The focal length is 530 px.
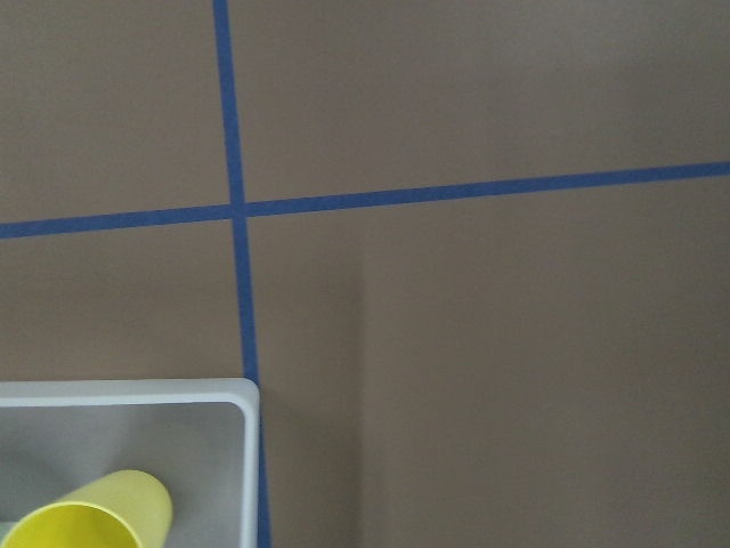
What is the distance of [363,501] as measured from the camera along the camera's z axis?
0.366 m

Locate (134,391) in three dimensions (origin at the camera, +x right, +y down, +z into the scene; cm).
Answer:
(-15.2, 7.5, 34.7)

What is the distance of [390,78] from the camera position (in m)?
0.374

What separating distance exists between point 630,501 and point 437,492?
0.142 metres

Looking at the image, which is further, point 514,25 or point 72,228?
point 514,25

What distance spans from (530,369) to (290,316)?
0.573 feet

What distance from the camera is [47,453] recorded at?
348mm

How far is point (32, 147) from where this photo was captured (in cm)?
35.1

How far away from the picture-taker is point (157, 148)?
0.359 m

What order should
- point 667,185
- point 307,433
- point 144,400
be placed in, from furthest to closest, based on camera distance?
point 667,185 > point 307,433 > point 144,400

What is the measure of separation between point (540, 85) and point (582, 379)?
21.5 centimetres

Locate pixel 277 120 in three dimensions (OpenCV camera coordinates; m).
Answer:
(-0.061, -0.108, 0.366)

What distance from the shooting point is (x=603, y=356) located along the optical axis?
1.258 ft

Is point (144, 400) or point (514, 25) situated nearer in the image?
point (144, 400)

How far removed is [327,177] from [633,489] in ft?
1.028

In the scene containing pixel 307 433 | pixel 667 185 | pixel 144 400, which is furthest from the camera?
pixel 667 185

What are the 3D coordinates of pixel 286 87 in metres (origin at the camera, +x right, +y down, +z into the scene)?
(-0.054, -0.131, 0.367)

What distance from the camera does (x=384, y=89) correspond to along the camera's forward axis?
0.374 meters

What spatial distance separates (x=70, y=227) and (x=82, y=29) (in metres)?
0.134

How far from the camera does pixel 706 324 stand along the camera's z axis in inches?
15.39

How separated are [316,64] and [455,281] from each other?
0.180m

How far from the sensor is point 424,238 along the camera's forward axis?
37.4 cm
